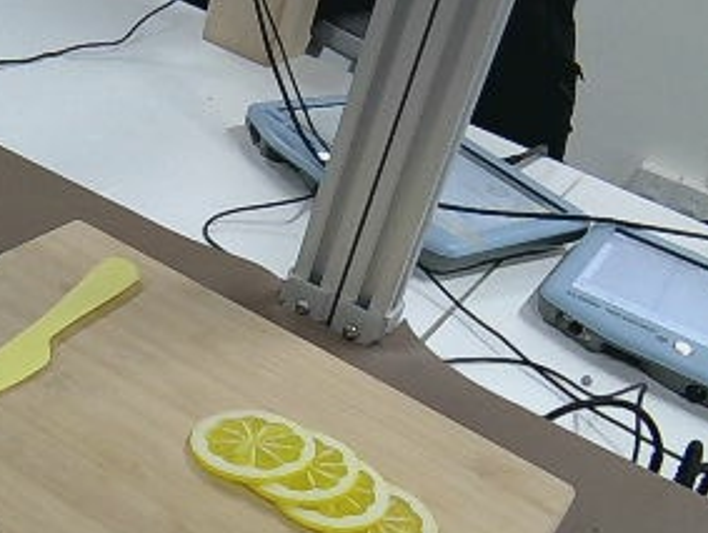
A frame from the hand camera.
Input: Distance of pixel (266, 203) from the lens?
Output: about 106.1cm
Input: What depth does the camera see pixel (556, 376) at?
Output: about 93.8cm
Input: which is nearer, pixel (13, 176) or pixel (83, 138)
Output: pixel (13, 176)
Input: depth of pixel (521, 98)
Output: about 153.4cm
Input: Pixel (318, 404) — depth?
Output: about 59.7cm
